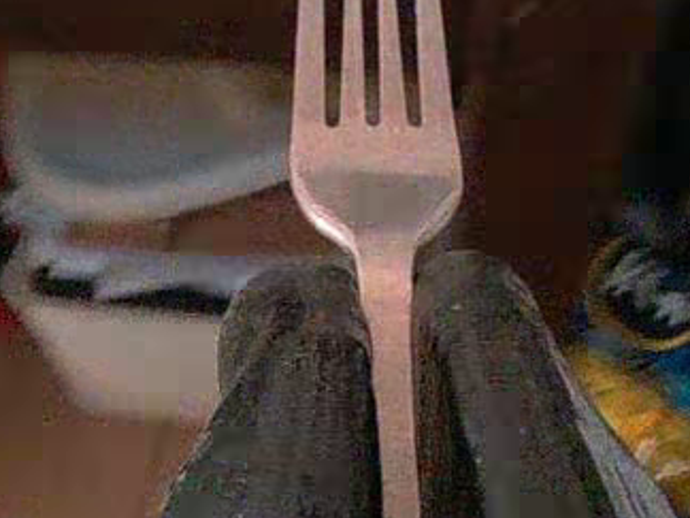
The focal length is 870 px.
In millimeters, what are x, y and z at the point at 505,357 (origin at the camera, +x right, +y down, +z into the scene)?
(13, 8, 73)

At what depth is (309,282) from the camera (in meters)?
0.088

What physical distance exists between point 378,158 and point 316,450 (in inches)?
2.25

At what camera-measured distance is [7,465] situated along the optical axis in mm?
886

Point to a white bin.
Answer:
(133, 297)

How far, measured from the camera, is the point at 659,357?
0.684m

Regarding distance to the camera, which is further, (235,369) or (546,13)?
(546,13)

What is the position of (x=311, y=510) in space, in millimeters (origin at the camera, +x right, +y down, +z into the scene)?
(-2, 17, 60)

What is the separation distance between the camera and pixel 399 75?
0.125m

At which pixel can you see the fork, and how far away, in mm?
[373,173], 112 mm

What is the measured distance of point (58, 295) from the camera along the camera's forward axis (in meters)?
0.775

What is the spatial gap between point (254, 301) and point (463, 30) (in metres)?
0.228

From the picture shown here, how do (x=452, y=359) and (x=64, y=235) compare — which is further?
(x=64, y=235)

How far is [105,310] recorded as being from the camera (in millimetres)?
768

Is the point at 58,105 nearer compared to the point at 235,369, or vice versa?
the point at 235,369

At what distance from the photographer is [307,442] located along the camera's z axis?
0.212ft

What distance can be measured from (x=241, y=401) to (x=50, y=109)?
2.700 feet

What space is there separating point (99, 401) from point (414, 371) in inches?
34.04

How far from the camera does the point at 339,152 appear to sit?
0.115 meters
